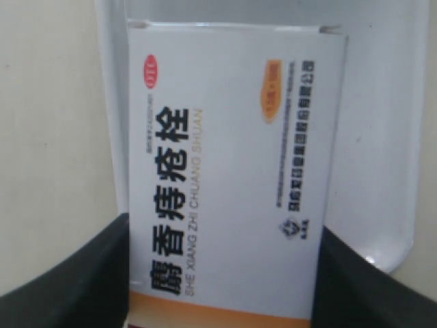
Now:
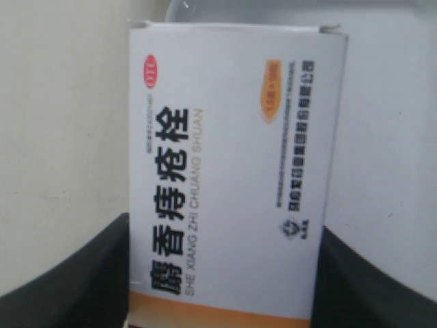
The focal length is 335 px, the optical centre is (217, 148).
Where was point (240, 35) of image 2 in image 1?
moved
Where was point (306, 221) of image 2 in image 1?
moved
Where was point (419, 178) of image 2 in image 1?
[389, 97]
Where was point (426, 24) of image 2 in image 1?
out of view
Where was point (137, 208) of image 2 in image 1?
moved
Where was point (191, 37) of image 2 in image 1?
moved
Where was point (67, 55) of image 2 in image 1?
out of view
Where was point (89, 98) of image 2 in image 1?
out of view
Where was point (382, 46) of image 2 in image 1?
out of view
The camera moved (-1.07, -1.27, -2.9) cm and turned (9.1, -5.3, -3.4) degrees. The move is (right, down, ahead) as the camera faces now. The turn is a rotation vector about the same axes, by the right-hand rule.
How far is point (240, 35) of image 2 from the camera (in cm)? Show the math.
Same point in image 1: it moved, so can't triangulate
Depth ≈ 8.8 cm
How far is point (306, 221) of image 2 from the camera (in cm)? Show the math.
Same point in image 1: it moved, so can't triangulate
Depth ≈ 9.4 cm
